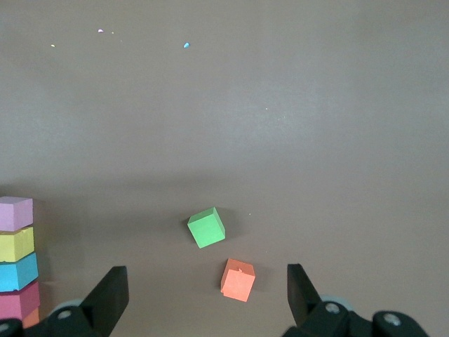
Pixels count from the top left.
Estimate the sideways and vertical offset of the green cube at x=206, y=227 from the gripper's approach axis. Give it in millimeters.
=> left by 26 mm, down by 108 mm
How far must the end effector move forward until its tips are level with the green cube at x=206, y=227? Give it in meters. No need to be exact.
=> 0.40 m
